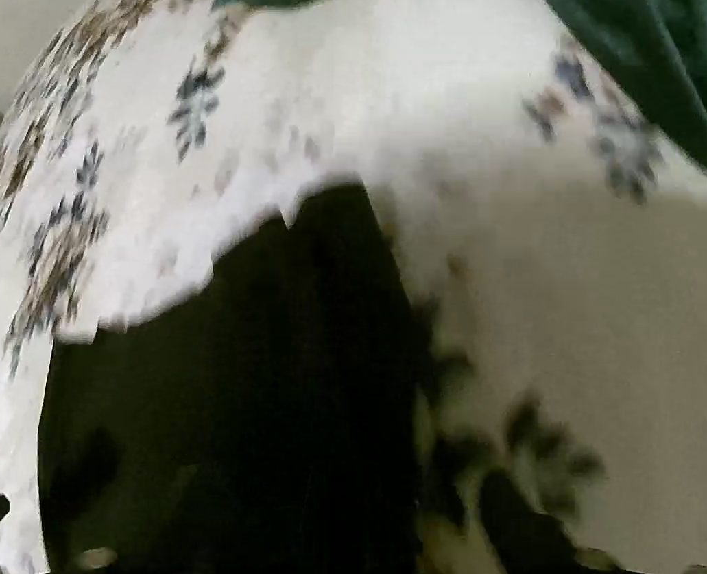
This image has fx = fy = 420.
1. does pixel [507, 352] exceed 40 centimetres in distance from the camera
no
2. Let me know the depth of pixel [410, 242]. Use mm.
190 millimetres
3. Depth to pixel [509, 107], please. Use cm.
18.5 centimetres
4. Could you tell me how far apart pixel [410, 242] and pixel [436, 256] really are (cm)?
1.5 centimetres
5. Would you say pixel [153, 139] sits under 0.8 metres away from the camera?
yes
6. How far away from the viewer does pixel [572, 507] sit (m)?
0.128 metres
